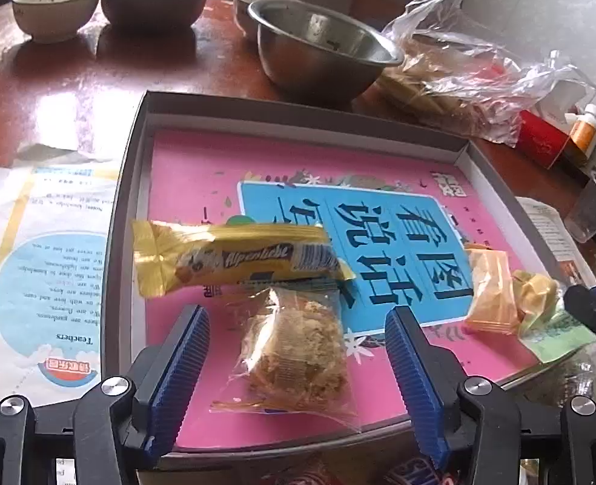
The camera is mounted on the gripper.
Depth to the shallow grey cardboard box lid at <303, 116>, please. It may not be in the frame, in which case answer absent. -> 11.1 inches
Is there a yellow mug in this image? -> No
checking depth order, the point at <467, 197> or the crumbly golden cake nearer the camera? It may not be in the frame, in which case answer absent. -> The crumbly golden cake
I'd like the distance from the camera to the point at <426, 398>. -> 3.1 inches
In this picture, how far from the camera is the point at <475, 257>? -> 9.8 inches
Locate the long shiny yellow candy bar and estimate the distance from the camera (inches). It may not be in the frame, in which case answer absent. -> <236, 257>, 6.9 inches
